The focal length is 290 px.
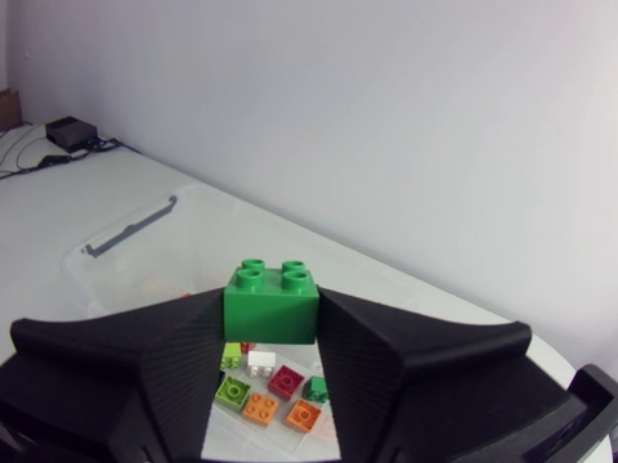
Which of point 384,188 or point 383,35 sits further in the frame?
point 384,188

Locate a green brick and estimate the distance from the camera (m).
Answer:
[271,300], 0.090 m

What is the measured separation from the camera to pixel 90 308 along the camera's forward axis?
0.533ft

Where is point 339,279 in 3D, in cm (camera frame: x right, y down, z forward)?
(3.0, 4.7, 28.4)

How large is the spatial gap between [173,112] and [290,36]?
13.89 inches

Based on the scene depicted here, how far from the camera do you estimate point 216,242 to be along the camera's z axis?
328 mm

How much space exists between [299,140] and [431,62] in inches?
11.01

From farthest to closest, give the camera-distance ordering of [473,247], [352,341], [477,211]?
1. [473,247]
2. [477,211]
3. [352,341]

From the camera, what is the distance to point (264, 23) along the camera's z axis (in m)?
0.43

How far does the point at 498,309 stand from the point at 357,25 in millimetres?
607

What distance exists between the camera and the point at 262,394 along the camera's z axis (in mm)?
305

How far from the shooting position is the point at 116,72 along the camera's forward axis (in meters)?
0.61

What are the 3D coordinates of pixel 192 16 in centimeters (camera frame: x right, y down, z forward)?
(-23.3, -45.5, 45.7)

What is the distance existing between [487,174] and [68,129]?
111.0 centimetres

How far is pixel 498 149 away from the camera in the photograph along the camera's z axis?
38.6 cm

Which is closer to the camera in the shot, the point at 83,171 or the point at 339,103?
the point at 339,103

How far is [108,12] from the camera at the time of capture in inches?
19.95

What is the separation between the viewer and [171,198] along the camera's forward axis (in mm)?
295
